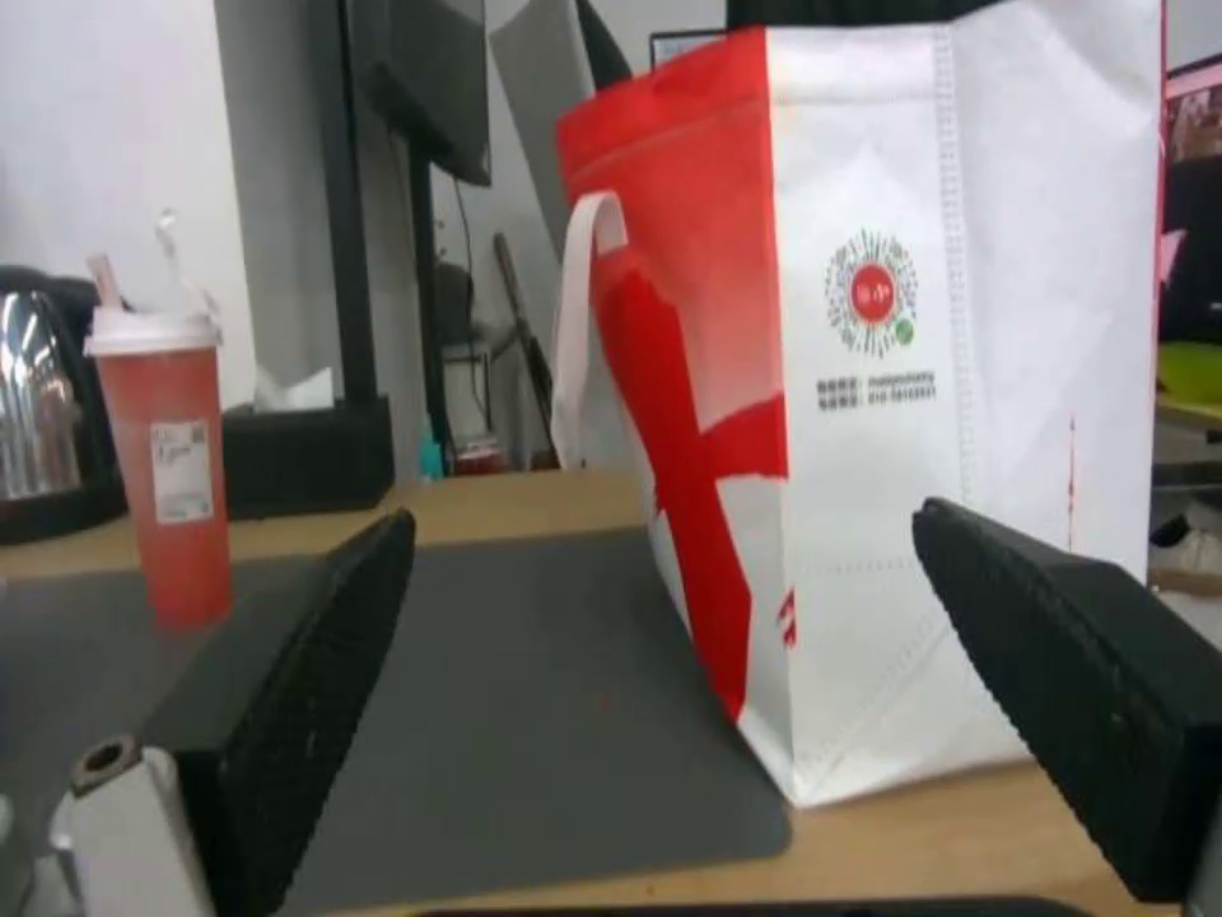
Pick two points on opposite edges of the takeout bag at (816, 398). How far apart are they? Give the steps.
Real size ≈ 29.8 cm
Endpoints: (556, 393), (1153, 406)
Apparent size = √((1153 - 556)² + (406 - 393)²) = 597 px
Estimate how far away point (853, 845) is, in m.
0.264
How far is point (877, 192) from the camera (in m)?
0.281
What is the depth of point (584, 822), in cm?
29.2
